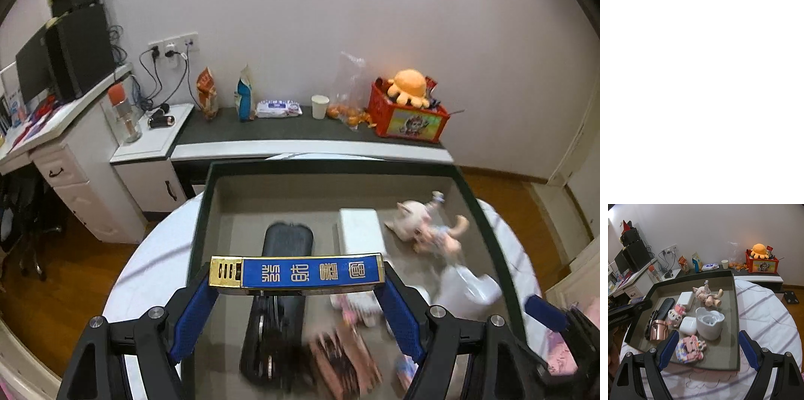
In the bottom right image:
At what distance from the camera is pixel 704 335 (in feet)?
0.558

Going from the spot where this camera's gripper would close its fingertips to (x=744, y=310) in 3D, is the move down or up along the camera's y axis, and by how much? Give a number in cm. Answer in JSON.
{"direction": "up", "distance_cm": 2.5}

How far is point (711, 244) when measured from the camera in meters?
0.892

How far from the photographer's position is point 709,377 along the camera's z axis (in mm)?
131

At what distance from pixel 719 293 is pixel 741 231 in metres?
0.936

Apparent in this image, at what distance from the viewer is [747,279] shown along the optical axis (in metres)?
0.774

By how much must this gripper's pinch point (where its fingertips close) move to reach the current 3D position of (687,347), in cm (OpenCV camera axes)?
(-3.8, 4.0, 2.7)

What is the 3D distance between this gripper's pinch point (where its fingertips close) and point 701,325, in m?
0.037

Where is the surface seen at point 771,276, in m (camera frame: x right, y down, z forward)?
(0.648, -0.265, 0.733)

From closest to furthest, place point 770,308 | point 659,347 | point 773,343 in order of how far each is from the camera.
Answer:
point 659,347 < point 773,343 < point 770,308

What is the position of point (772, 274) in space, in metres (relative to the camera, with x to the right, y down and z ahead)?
(0.670, -0.291, 0.746)

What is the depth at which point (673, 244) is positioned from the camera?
93.5cm

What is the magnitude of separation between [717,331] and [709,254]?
1026 mm

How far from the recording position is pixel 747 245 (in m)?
0.805

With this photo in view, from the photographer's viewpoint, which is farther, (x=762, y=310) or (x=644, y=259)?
(x=644, y=259)

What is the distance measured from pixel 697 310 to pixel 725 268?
3.009 feet

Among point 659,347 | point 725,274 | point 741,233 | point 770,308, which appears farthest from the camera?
point 741,233

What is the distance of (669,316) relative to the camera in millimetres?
218

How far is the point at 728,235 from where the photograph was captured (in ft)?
2.525

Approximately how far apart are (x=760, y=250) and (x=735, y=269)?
33.3cm

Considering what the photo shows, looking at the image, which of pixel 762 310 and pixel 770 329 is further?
pixel 762 310

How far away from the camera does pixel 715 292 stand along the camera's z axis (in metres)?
0.278

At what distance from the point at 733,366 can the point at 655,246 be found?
4.611 feet

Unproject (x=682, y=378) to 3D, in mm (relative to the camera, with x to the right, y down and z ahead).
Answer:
(-50, 154, 137)

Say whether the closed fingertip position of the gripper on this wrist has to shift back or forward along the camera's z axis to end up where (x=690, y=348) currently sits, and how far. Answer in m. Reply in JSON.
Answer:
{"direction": "forward", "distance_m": 0.026}

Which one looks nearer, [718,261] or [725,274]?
[725,274]

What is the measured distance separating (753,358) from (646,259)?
133.8cm
